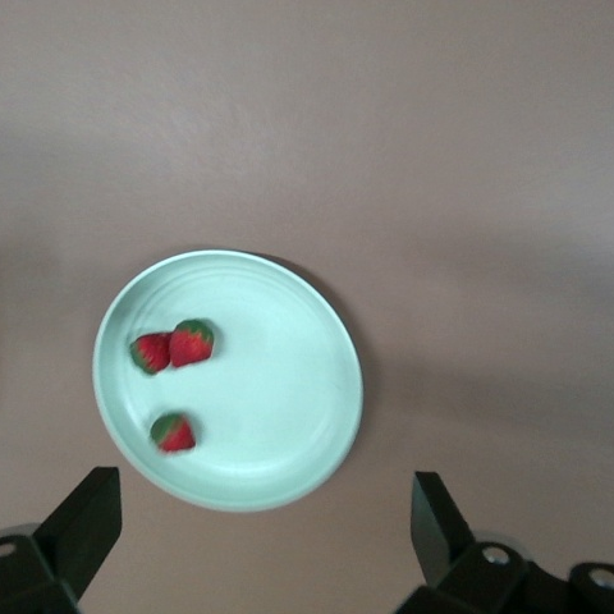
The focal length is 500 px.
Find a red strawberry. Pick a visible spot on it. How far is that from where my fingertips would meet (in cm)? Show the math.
Where the fingertips would meet: at (267, 499), depth ≈ 16.4 cm
Red strawberry: at (193, 338), depth ≈ 34.8 cm
Ahead = object depth - fingertip depth = 34.8 - 16.4 = 18.4 cm
Right of the fingertips ≈ -6.3 cm
Down from the fingertips ≈ -4.4 cm
Total distance = √(ahead² + right² + down²) = √(18.4² + (-6.3)² + (-4.4)²) = 19.9 cm
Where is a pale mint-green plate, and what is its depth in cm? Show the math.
Pixel: (273, 406)
Edge pixels: (94, 381), (361, 381)
Span in the image = 361 - 94 = 267 px
True span ≈ 19.8 cm
Distance from the camera = focal length · true span / span in the image = 500 · 19.8 / 267 = 37.1 cm
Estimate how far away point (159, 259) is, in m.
0.368
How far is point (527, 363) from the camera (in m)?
0.347
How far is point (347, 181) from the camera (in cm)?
33.5
